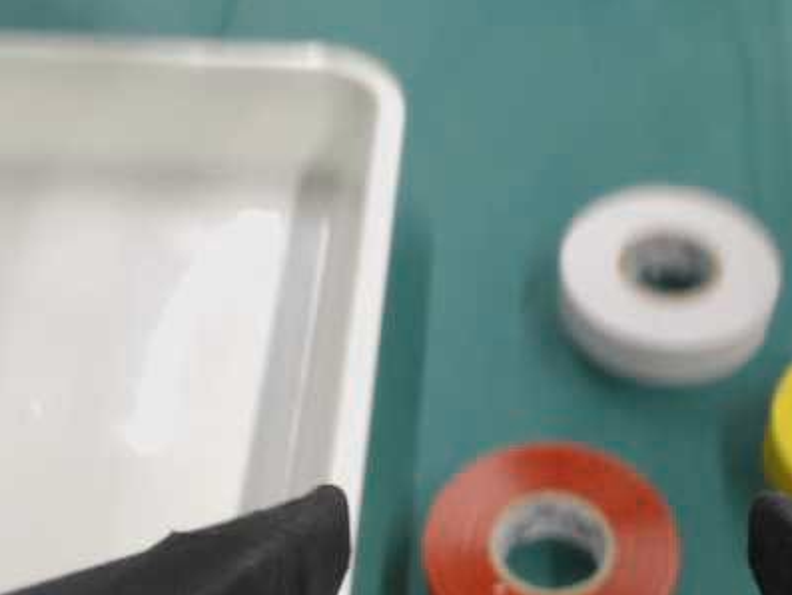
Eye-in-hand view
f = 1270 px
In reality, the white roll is 3.0 inches wide.
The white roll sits 18.0 inches from the camera.
